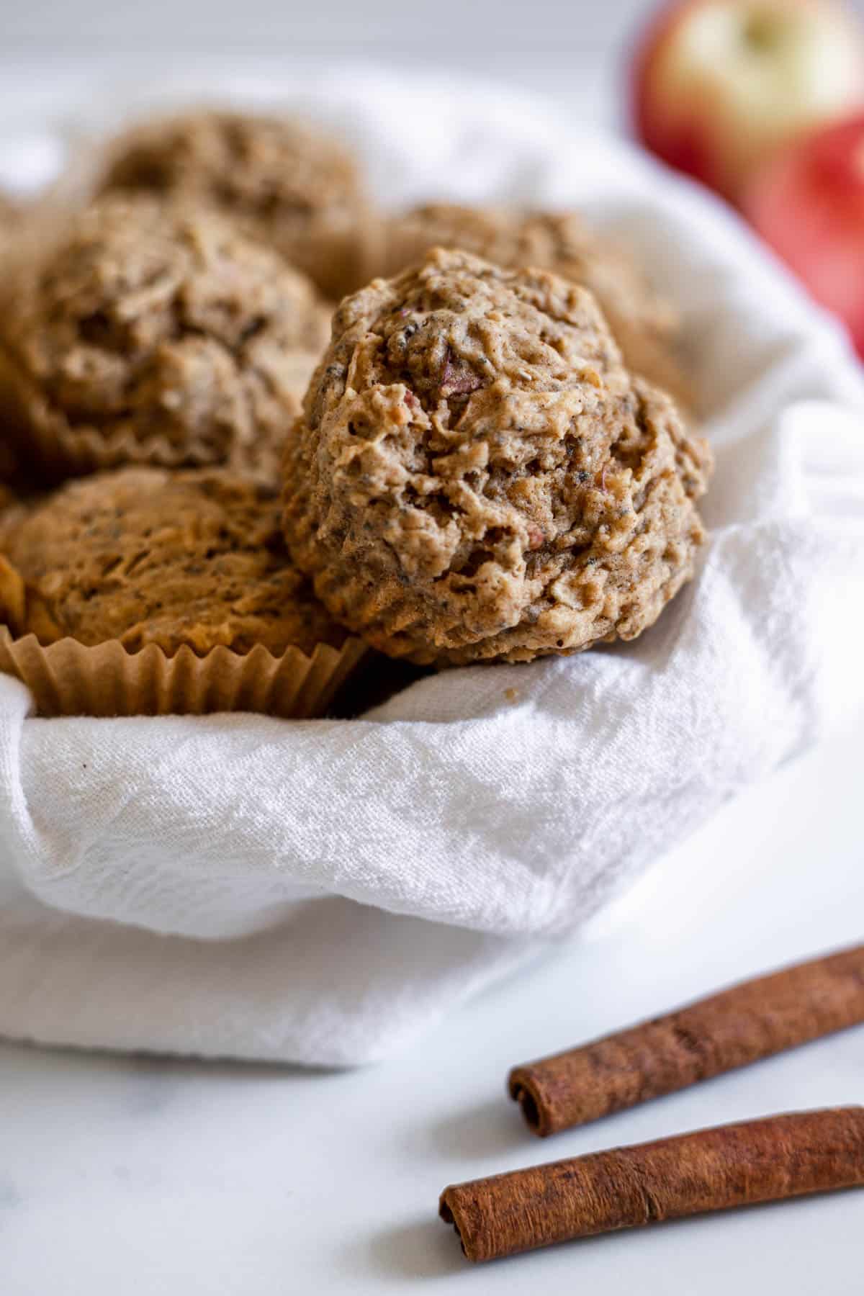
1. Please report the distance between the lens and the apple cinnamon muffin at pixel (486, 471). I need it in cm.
roughly 33.3 centimeters
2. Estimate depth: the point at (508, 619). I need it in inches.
roughly 13.0 inches
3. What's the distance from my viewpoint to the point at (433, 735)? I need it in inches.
roughly 13.5 inches
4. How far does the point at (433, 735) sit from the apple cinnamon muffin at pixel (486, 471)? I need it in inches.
roughly 1.8 inches
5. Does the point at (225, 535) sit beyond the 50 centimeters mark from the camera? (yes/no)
no
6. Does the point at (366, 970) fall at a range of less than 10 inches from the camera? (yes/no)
no
